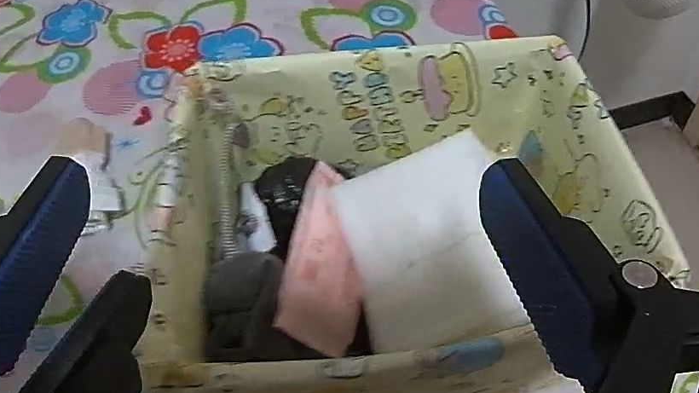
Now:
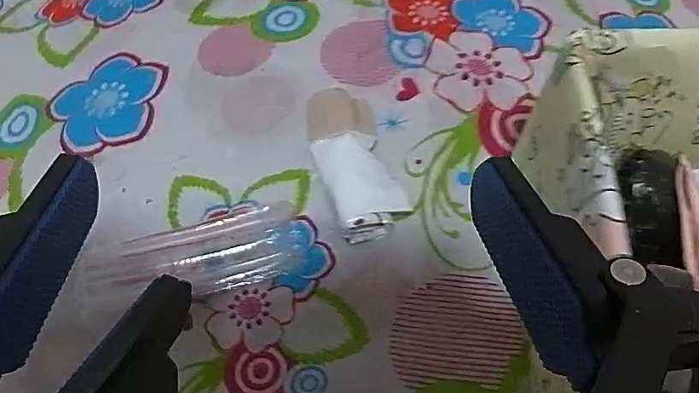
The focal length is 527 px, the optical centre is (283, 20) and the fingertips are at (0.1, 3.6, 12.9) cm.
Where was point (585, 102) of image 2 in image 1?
[174, 120]
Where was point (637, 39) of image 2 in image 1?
[251, 66]
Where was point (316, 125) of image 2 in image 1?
[62, 147]
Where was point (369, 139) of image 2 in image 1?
[100, 156]
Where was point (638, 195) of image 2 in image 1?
[280, 199]
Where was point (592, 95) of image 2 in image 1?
[190, 116]
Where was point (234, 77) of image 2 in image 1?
[18, 113]
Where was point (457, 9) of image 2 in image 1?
[202, 45]
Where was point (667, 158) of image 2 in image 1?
[306, 165]
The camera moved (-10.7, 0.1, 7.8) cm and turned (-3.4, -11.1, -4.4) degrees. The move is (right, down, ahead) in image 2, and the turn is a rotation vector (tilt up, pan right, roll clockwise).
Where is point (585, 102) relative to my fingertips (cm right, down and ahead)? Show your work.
In image 1: (174, 120)
Lens distortion: too large to triangulate
Depth by eye ≈ 15.4 cm
Right of the camera ≈ 10.1 cm
Down from the camera ≈ 2.8 cm
From the fingertips = (right, down, depth) - fingertips = (10.1, 2.8, 15.4) - (0.1, 3.6, 12.9) = (10.0, -0.8, 2.5) cm
If I closed now, would that point be between the fingertips? no
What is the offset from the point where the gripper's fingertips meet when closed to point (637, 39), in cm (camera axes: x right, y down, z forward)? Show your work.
In image 1: (251, 66)
Lens distortion: too large to triangulate
Depth by eye ≈ 17.2 cm
Right of the camera ≈ 13.9 cm
Down from the camera ≈ 0.8 cm
From the fingertips = (right, down, depth) - fingertips = (13.9, 0.8, 17.2) - (0.1, 3.6, 12.9) = (13.8, -2.8, 4.3) cm
If I closed now, would that point be between the fingertips? no
